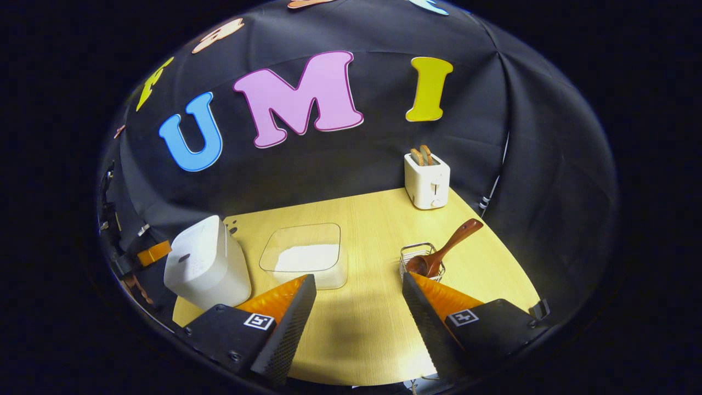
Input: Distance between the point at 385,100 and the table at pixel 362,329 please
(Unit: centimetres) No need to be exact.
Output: It's about 68 cm.
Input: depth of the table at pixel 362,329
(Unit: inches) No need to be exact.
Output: Roughly 11 in.
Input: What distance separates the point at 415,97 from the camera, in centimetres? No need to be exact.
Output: That's 46 cm.
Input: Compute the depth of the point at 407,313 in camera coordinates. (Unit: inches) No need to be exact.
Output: I'd say 11 in.
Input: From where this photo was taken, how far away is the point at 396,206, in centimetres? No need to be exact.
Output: The camera is 65 cm from the point at 396,206.
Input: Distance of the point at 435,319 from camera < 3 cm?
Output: no
